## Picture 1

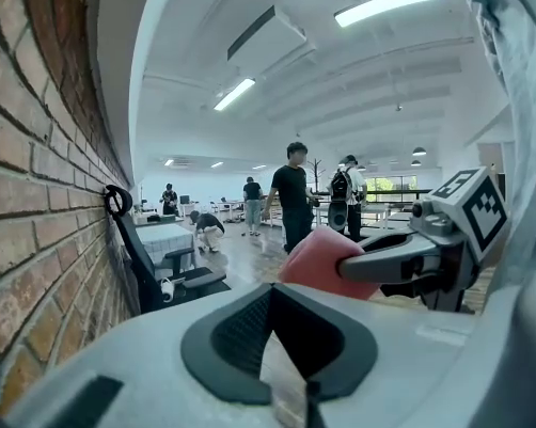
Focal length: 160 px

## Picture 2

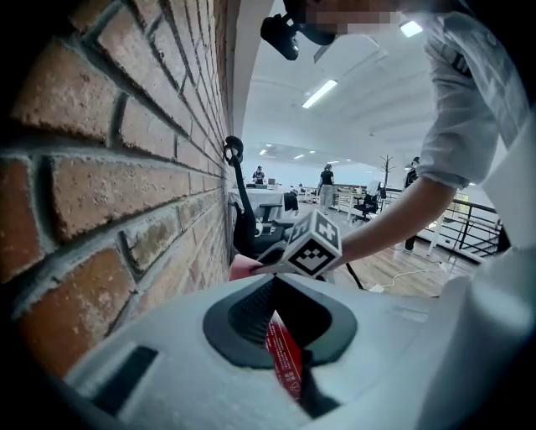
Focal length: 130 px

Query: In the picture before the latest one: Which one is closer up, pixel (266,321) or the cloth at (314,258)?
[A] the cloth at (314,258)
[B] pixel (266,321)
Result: B
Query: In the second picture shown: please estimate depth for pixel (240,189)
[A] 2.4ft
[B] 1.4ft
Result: A
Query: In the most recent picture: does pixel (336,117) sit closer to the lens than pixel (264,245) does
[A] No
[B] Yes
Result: A
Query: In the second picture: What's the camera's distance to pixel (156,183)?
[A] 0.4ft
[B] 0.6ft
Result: A
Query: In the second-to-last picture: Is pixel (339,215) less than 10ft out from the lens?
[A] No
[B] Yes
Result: B
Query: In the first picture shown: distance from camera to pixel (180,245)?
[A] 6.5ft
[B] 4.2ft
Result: B
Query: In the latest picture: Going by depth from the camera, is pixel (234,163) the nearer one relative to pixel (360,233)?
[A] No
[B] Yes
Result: A
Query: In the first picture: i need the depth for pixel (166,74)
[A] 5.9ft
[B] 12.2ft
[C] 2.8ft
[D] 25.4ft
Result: A
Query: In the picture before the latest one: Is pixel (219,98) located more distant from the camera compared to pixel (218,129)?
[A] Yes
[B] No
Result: B
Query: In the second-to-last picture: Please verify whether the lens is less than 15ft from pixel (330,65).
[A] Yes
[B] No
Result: A
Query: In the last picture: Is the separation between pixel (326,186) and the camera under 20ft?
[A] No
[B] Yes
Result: B
